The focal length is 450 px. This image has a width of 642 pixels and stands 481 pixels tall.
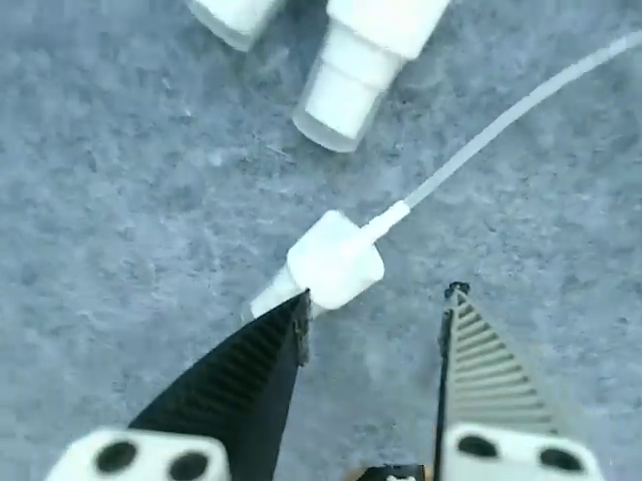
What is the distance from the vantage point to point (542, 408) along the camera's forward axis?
0.279ft

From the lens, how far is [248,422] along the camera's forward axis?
0.087 metres

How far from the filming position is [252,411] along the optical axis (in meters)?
0.089

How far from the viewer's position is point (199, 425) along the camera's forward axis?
0.085 m

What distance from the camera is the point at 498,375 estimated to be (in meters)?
0.094

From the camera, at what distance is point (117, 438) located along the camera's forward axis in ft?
0.253

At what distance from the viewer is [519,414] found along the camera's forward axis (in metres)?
0.083

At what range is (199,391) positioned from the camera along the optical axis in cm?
9.4

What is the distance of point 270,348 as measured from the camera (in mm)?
109
